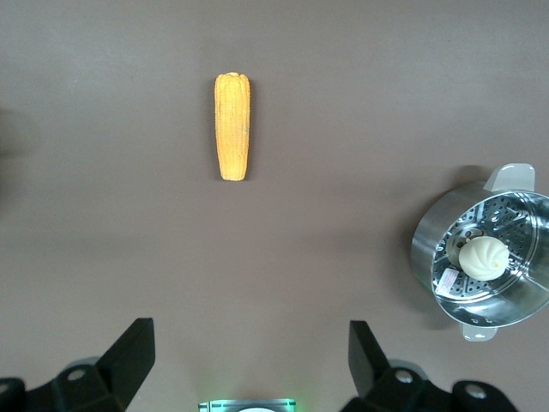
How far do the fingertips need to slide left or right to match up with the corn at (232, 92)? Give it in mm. Left: 48 millimeters.
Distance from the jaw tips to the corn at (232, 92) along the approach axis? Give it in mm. 319 millimeters.
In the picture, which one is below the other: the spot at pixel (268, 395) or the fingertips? The spot at pixel (268, 395).
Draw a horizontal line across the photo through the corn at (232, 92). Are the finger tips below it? Yes.
